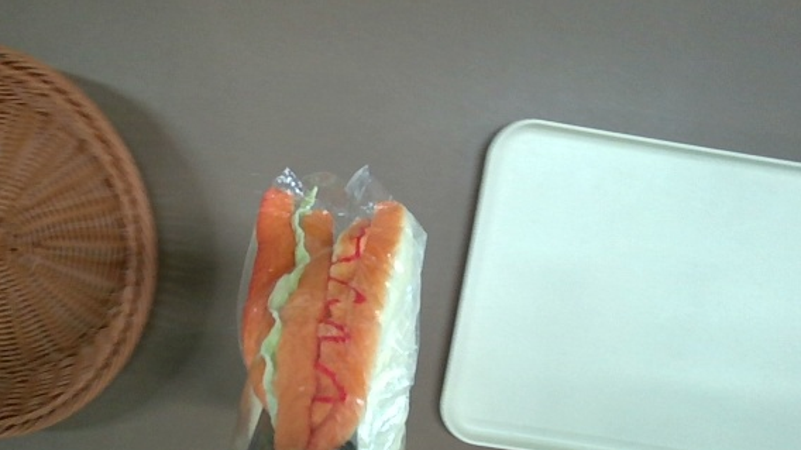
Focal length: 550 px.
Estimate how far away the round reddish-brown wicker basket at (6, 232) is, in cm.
40.2
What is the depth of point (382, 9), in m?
0.421
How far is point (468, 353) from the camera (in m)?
0.449
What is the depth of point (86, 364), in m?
0.424
